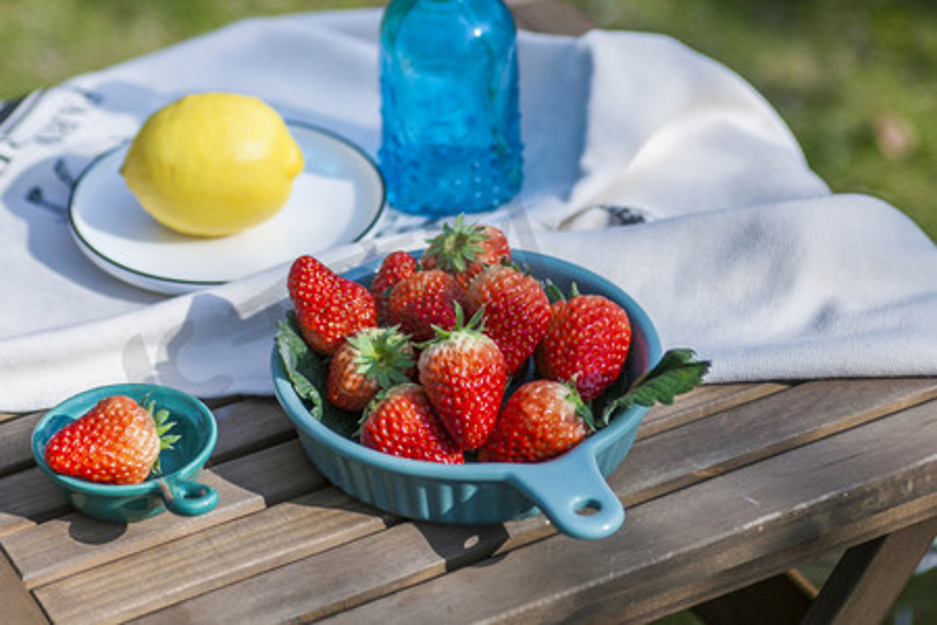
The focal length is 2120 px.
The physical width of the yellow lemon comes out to 77 millimeters.
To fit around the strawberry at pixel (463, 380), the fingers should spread 30 millimeters.
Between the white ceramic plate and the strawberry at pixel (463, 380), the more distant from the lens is the white ceramic plate.
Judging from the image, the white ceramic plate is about 137 millimeters long.
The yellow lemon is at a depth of 898 millimeters.
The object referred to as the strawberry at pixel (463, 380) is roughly 51 millimeters long.
